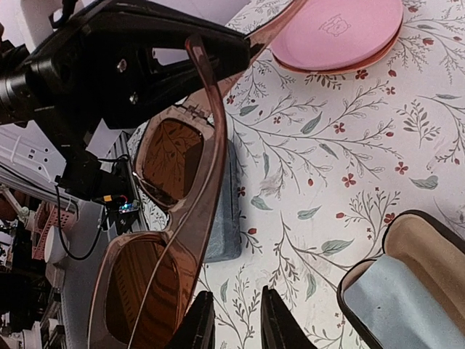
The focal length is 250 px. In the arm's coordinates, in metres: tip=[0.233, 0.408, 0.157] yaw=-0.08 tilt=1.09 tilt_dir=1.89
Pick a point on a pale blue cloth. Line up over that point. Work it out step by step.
Pale blue cloth: at (388, 298)
Spot straight below the gripper: (332, 292)
Gap right in the picture: about 0.052 m
Gap up in the picture: about -0.013 m
Picture right, in the arm's axes = (cos(yaw), sin(yaw)) = (cos(-0.08), sin(-0.08)) = (0.997, -0.080)
Picture up, in the arm's axes = (-sin(yaw), cos(yaw)) = (0.080, 0.997)
Move = gap right * picture right + gap up * picture up = 0.052 * (0.997, -0.080) + (-0.013) * (0.080, 0.997) = (0.051, -0.017) m
Goal = tip + move = (0.233, 0.408) + (0.051, -0.017) = (0.284, 0.391) m
Distance to move = sqrt(0.051^2 + (-0.017)^2) = 0.054 m
Lined up before the move (within 0.02 m)? 0.054 >= 0.02, so no
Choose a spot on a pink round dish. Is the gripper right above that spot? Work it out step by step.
Pink round dish: at (333, 34)
Spot straight below the gripper: (332, 292)
Gap right in the picture: about 0.083 m
Gap up in the picture: about 0.302 m
Picture right, in the arm's axes = (cos(yaw), sin(yaw)) = (cos(-0.08), sin(-0.08)) = (0.997, -0.080)
Picture up, in the arm's axes = (-sin(yaw), cos(yaw)) = (0.080, 0.997)
Move = gap right * picture right + gap up * picture up = 0.083 * (0.997, -0.080) + 0.302 * (0.080, 0.997) = (0.107, 0.294) m
Goal = tip + move = (0.233, 0.408) + (0.107, 0.294) = (0.340, 0.702) m
Distance to move = sqrt(0.107^2 + 0.294^2) = 0.313 m
Lined up (within 0.02 m)? 0.313 >= 0.02, so no
